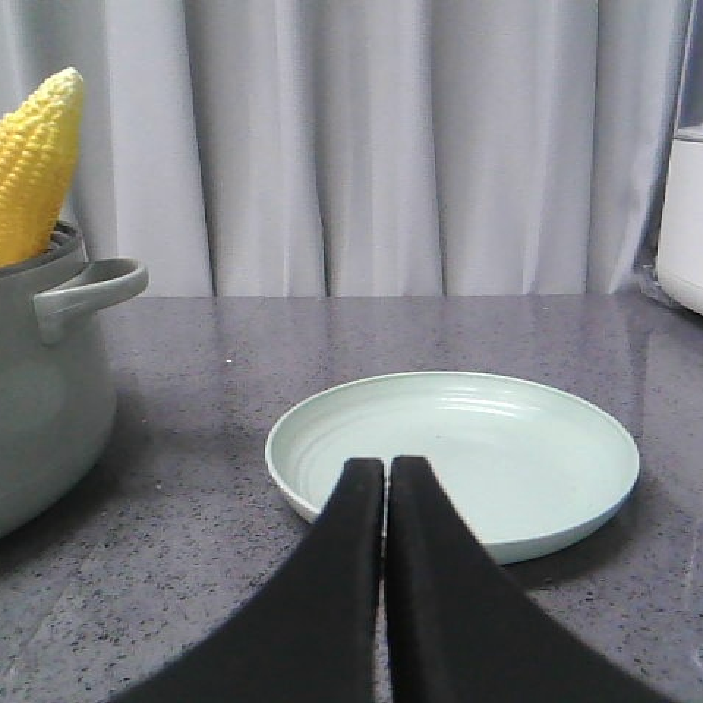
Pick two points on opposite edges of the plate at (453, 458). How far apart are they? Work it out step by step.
Physical span ≈ 19.4 cm
Edge pixels: (279, 419), (626, 497)
Span in the image = sqrt((626 - 279)^2 + (497 - 419)^2) = 356 px
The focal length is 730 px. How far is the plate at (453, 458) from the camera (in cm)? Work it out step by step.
Depth = focal length * physical span / span in the image = 730 * 19.4 / 356 = 39.8 cm
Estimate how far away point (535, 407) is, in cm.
45.6
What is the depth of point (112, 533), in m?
0.36
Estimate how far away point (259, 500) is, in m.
0.39
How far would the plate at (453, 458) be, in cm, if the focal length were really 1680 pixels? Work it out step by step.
Depth = focal length * physical span / span in the image = 1680 * 19.4 / 356 = 91.6 cm
